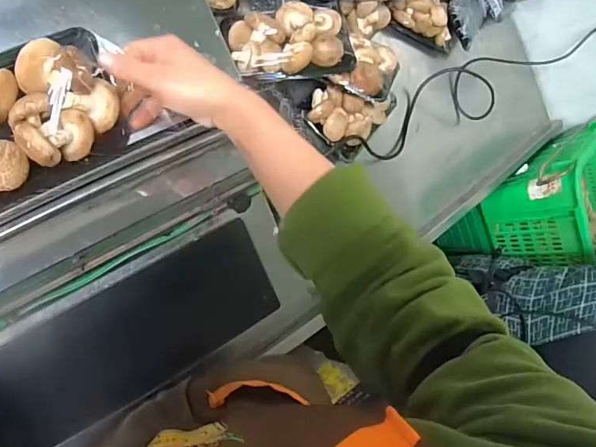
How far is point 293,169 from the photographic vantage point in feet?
1.364

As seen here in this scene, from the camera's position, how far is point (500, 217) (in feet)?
3.421

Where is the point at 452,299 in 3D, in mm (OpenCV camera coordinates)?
(110, 56, 331)

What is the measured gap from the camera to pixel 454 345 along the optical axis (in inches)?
12.58

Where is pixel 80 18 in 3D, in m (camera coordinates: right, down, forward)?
(-0.221, -0.202, 0.418)

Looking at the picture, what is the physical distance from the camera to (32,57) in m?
0.351

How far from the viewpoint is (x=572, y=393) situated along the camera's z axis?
0.779ft

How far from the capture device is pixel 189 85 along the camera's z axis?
0.399 m

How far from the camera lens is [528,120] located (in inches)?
45.33

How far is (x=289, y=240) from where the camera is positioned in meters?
0.430

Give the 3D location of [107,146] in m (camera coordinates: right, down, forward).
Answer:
(-0.173, -0.067, 0.409)

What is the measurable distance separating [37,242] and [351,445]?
0.325 m

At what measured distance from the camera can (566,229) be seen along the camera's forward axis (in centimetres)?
90.4
